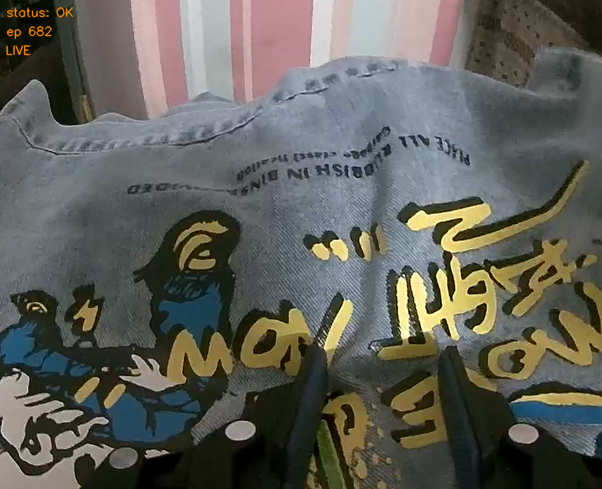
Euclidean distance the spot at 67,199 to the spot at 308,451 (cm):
15
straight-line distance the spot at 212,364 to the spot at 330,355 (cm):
4
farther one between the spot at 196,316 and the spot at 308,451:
spot at 196,316
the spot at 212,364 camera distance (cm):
12
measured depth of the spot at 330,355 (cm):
12
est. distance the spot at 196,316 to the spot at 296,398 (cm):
5
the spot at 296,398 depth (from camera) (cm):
9
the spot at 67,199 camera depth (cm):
16
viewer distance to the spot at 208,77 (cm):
70
